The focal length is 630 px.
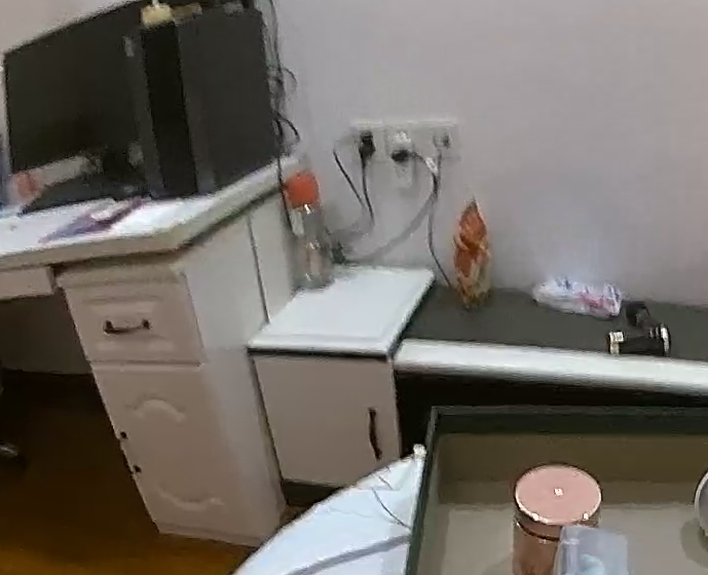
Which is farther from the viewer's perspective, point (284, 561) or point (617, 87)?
point (617, 87)

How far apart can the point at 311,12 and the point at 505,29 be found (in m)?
0.430

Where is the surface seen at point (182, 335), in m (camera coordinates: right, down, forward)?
(-0.310, 0.075, 1.115)

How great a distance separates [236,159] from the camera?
51.11 inches

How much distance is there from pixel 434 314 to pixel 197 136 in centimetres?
61.7

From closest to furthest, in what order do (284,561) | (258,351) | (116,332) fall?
(284,561)
(116,332)
(258,351)

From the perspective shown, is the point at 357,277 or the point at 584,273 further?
the point at 357,277

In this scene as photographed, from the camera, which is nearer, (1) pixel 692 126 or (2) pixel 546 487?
(2) pixel 546 487

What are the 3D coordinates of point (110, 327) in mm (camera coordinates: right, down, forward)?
(-468, 54, 1155)

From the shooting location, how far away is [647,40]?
1149 millimetres

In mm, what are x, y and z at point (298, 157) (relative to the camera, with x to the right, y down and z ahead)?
(-136, -308, 1472)

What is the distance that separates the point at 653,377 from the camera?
3.359ft

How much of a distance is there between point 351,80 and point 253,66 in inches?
8.88

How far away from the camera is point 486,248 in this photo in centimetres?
135.4

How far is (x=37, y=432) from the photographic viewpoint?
189.0 cm

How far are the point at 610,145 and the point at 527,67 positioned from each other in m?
0.243

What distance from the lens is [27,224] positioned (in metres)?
1.420

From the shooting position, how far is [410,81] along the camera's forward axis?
1.355m

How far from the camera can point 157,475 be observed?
1298 mm

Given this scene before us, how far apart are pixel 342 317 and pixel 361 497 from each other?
0.927 metres

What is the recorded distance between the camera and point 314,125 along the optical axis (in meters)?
1.466

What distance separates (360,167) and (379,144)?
0.243 ft

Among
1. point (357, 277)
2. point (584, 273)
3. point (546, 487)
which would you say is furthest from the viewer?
point (357, 277)
